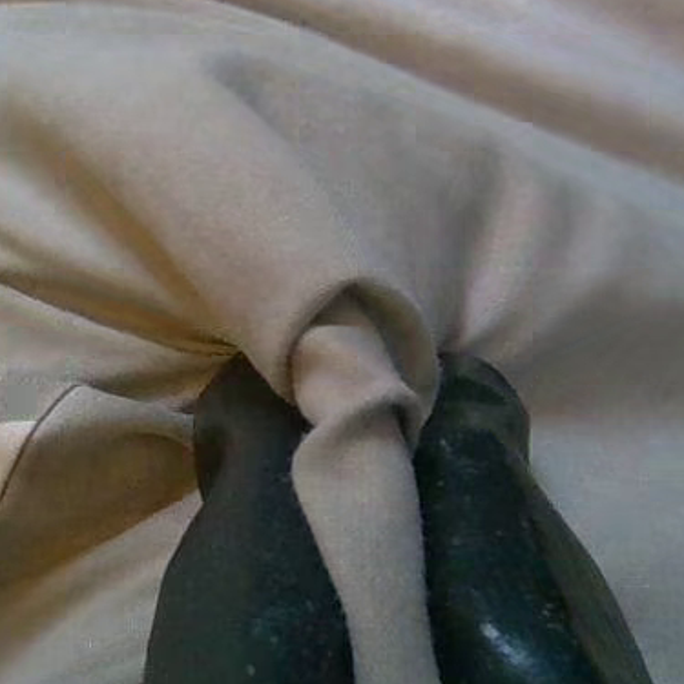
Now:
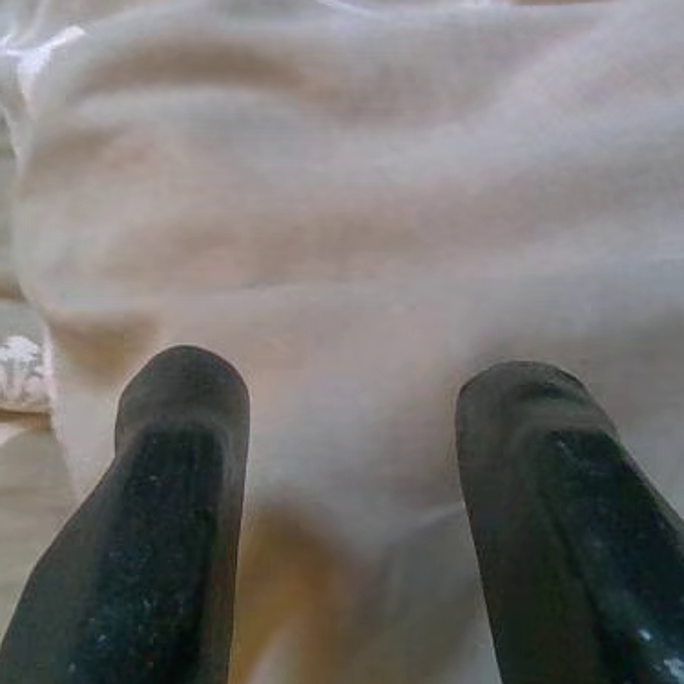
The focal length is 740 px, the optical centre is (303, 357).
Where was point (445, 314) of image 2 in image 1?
hidden
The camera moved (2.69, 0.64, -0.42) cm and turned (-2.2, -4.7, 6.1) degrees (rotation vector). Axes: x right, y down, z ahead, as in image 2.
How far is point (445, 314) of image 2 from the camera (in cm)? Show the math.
In image 1: hidden, so can't triangulate
Estimated depth ≈ 15.0 cm
